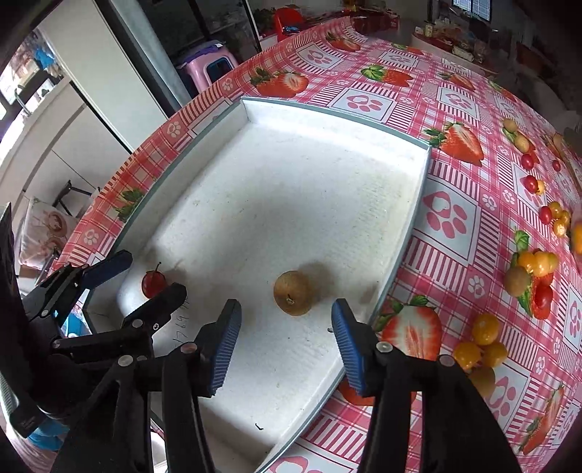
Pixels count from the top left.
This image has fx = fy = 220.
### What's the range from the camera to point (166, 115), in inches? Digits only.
37

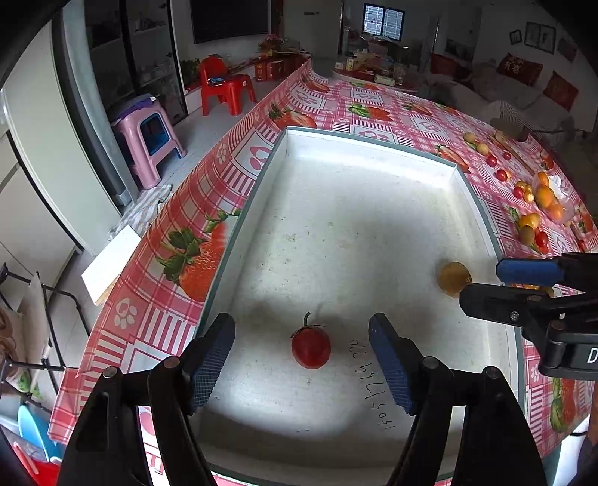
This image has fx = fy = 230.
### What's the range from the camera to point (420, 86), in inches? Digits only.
104

